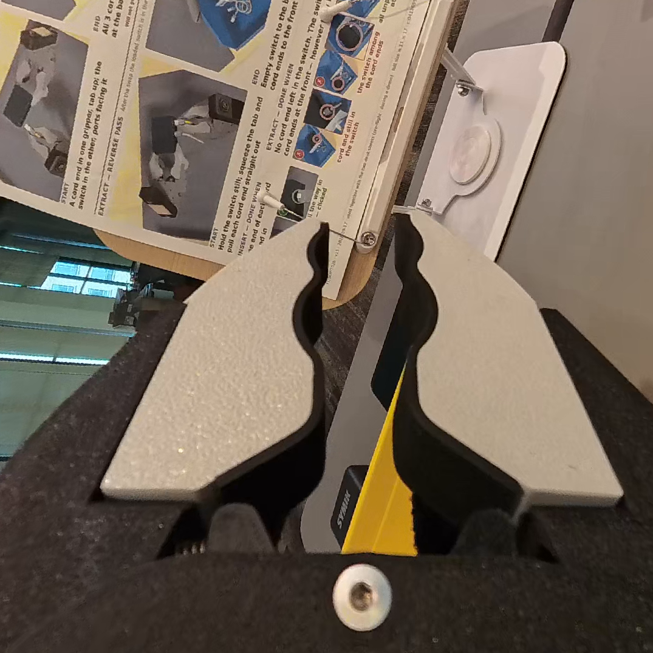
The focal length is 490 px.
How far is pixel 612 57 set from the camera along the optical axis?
33.6cm

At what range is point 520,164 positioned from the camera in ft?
1.35

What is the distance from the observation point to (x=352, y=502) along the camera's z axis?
517 millimetres

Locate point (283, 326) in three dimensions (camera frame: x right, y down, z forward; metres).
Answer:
(-0.007, -0.001, 0.091)

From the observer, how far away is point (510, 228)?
1.397 ft

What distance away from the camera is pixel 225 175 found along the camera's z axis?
379 millimetres

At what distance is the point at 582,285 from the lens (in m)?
0.35

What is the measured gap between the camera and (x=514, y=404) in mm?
75

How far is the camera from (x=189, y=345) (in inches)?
3.47

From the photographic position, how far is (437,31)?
31.6 cm
